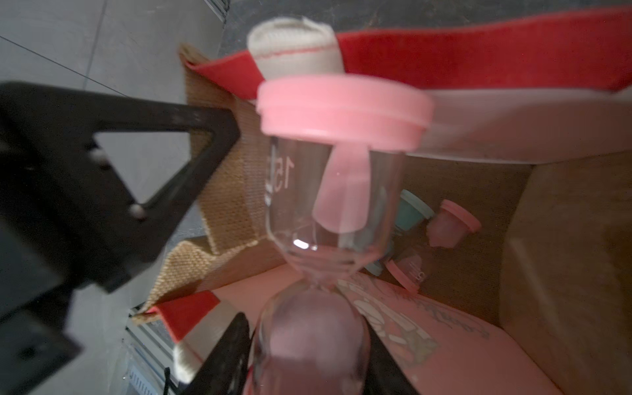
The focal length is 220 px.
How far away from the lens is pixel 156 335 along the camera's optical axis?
1.586 feet

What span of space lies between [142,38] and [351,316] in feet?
1.983

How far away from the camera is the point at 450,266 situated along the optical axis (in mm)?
258

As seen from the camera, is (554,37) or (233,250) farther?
(233,250)

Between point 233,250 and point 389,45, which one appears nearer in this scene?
point 389,45

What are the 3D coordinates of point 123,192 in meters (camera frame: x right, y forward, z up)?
(-0.069, 0.084, 0.002)

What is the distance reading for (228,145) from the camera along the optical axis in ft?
0.409

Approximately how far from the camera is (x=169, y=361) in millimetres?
458

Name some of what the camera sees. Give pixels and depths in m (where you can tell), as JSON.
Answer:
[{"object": "handle", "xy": [294, 47], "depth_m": 0.071}, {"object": "hourglass", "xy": [334, 192]}]

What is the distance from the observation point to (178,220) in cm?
10.2

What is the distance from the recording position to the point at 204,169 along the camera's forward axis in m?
0.114

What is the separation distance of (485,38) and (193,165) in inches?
4.82

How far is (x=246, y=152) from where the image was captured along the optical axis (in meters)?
0.139

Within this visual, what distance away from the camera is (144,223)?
0.089 metres

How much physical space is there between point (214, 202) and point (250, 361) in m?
0.074

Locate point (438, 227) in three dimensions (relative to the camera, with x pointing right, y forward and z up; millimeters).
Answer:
(157, 261, -33)

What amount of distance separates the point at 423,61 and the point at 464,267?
25.5 cm
